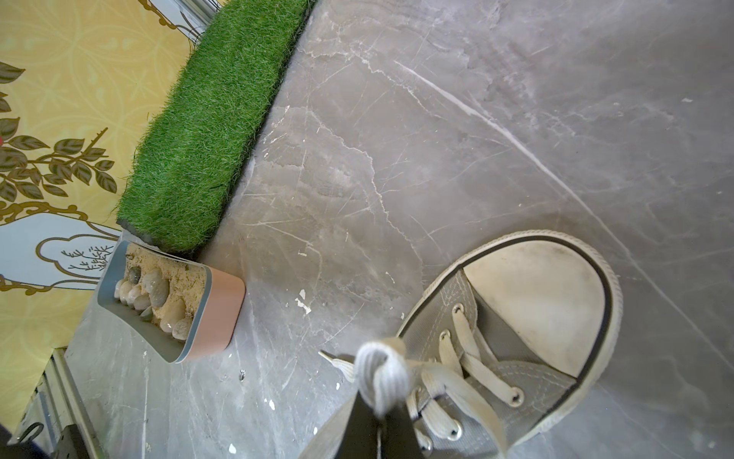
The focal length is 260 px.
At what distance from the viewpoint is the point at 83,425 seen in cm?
38.3

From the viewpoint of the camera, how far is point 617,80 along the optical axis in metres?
0.181

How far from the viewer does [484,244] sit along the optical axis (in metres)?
0.191

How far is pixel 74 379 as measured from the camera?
1.441ft

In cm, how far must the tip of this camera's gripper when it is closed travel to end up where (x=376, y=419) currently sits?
2.6

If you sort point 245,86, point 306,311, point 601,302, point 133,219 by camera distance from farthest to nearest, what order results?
1. point 133,219
2. point 245,86
3. point 306,311
4. point 601,302

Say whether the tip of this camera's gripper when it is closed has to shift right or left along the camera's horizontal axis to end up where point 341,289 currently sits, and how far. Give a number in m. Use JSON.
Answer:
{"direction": "left", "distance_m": 0.031}

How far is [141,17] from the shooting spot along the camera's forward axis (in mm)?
507

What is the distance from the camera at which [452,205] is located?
21.2 cm

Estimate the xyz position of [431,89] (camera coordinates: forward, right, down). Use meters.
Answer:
(0.256, 0.057, -0.130)

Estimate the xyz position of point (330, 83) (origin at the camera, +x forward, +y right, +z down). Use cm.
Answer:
(33.4, -5.7, -17.8)

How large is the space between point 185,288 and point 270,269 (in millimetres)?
109

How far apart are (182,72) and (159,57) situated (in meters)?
0.071

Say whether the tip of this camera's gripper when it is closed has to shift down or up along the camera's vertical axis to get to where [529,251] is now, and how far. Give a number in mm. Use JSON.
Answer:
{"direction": "up", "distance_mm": 39}

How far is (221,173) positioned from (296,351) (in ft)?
0.868

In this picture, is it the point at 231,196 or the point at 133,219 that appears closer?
the point at 231,196

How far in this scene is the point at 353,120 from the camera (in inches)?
11.64

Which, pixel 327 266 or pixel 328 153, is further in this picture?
pixel 328 153

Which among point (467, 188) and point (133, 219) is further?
point (133, 219)

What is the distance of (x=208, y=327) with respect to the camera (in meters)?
0.258

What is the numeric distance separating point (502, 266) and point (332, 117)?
0.254m

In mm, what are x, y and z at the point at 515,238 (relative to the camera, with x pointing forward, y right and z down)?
(161, 88, 5)

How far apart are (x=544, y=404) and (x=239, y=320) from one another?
0.289 meters

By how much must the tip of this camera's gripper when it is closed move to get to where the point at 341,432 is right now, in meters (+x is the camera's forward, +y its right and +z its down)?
(0.072, -0.022, 0.071)

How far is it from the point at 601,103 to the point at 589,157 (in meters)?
0.040

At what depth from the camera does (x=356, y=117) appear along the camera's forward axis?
0.294 metres

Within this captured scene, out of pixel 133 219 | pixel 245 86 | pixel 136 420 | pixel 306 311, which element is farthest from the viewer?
pixel 133 219
